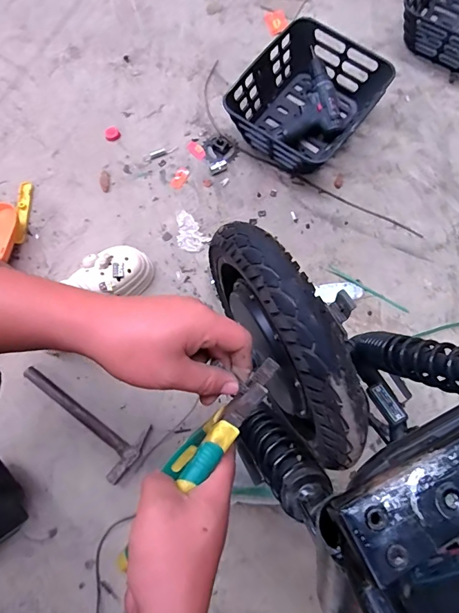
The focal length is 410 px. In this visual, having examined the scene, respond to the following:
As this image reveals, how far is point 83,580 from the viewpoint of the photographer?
739 millimetres

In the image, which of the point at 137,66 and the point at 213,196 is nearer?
the point at 213,196

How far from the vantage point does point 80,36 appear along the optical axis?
3.488 feet

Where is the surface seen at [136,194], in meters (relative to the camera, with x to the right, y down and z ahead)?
(-0.217, -0.263, 0.947)

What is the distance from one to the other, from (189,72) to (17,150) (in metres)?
0.478

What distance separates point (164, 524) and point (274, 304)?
25.5 cm

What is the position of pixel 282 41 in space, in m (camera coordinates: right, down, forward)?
(0.127, -0.636, 0.972)

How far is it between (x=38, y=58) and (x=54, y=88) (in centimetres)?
11.1

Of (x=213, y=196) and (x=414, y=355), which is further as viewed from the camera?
(x=213, y=196)

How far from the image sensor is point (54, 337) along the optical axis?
279 mm

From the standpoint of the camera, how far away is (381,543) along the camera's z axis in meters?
0.173

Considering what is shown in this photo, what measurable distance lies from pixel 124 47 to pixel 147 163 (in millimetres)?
361

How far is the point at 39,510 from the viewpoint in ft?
2.510

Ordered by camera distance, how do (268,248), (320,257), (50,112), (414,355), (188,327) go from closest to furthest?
1. (188,327)
2. (414,355)
3. (268,248)
4. (320,257)
5. (50,112)

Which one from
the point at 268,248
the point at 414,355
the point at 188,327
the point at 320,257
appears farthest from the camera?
the point at 320,257

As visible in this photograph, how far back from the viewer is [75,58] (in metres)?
1.057

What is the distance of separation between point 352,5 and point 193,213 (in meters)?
0.792

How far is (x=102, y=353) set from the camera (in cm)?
28.5

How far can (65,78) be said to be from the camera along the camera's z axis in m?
1.031

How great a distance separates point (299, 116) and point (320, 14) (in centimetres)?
41.7

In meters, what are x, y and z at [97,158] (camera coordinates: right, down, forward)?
(-0.313, -0.351, 0.964)

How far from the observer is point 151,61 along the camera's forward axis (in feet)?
3.502

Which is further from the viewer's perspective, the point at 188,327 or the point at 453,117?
the point at 453,117
